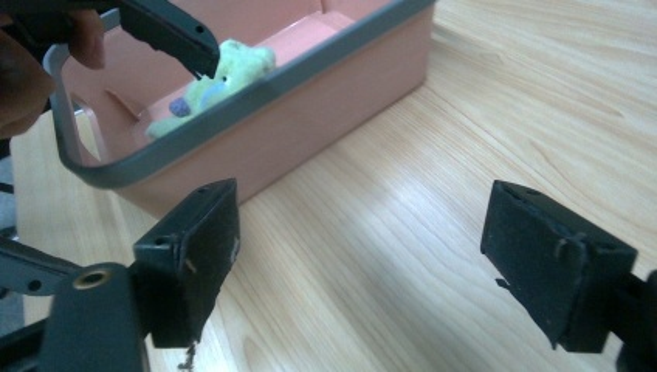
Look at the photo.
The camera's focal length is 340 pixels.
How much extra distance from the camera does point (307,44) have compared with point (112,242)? Roughly 8.9 cm farther from the camera.
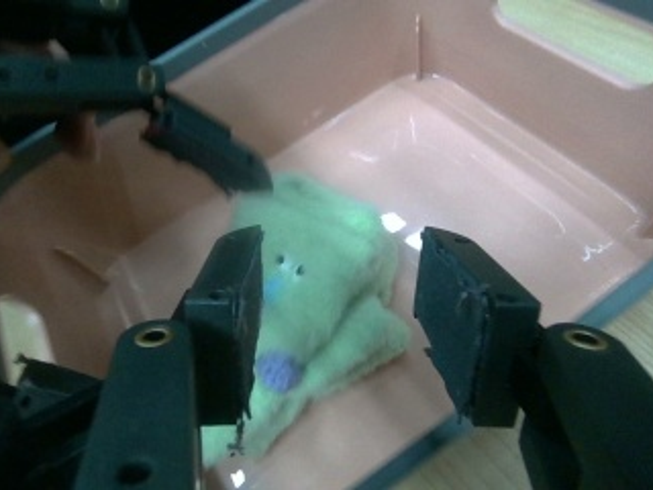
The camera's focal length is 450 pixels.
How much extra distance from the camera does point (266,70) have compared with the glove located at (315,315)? Roughly 6.2 cm farther from the camera.
